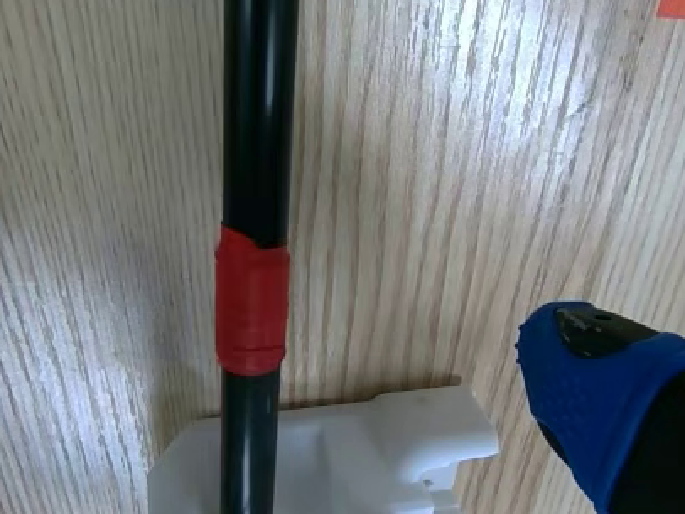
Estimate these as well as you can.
- Identify whichever of the surface at (29, 154) and the surface at (586, 395) lies farther from the camera.
- That's the surface at (29, 154).
- distance camera the surface at (83, 101)
- Close to 119 mm.
- What distance separates the surface at (48, 428) from the camera?
- Estimated at 152 mm.
- How far would I have to move to get from the surface at (48, 428) to the surface at (641, 213) in a straight line?
- 152 mm
- What's the range from the camera to the surface at (474, 369)?
- 176 mm.
- From the surface at (474, 369), how far is the surface at (29, 154)?
- 119 mm or so.
- How far off is the surface at (641, 213) from whoever took this picture?
- It's roughly 163 mm from the lens.
